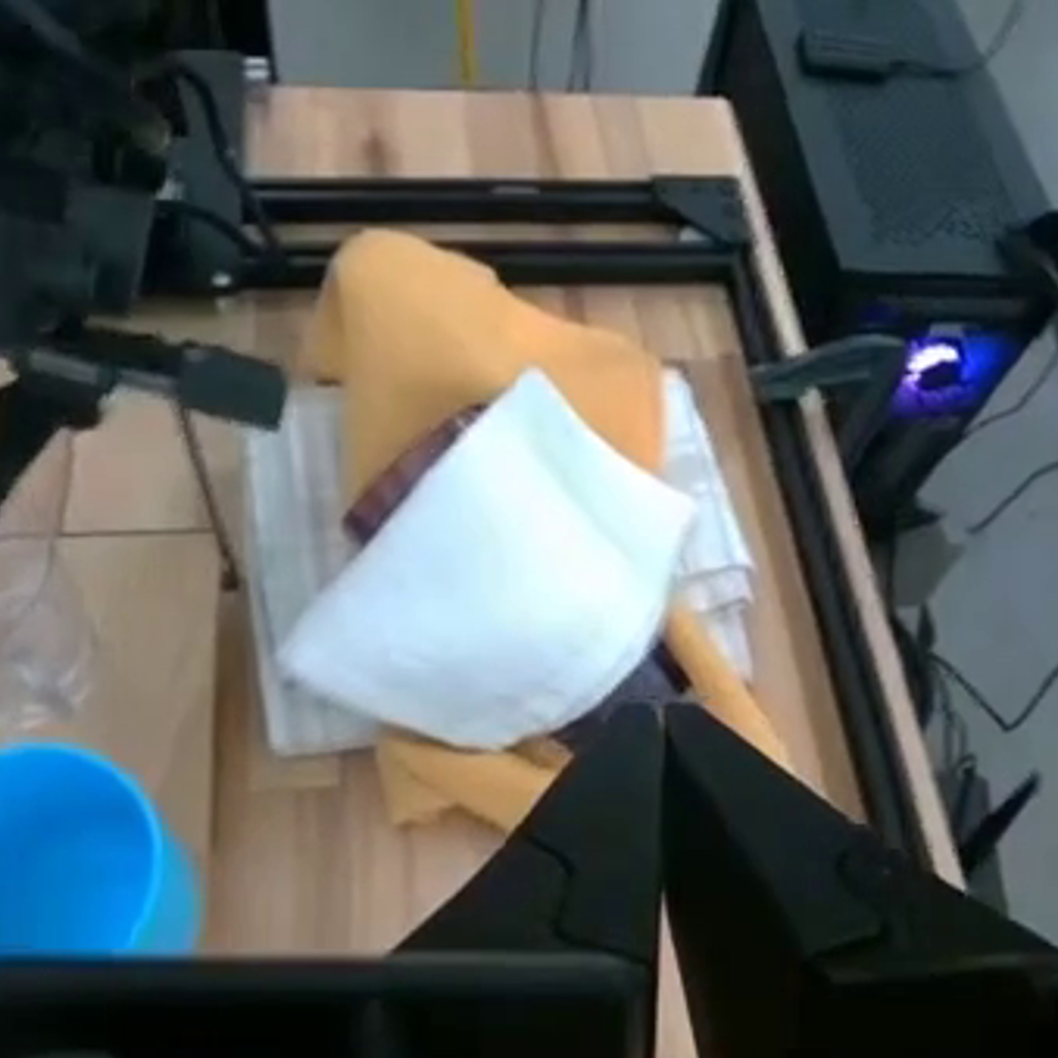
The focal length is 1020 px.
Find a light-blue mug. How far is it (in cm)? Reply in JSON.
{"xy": [29, 862], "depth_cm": 37.8}
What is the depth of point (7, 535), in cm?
51.3
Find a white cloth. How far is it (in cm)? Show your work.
Position in the image: (488, 619)
Endpoints: (401, 510), (607, 691)
Size in pixels = √((607 - 401)² + (691 - 510)²) = 274 px
Real size ≈ 11.4 cm
Distance = focal length · real size / size in pixels = 1020 · 11.4 / 274 = 42.4 cm
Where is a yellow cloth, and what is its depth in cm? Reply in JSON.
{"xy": [426, 338], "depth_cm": 51.8}
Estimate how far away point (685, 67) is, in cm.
209.8
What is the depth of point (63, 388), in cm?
29.3
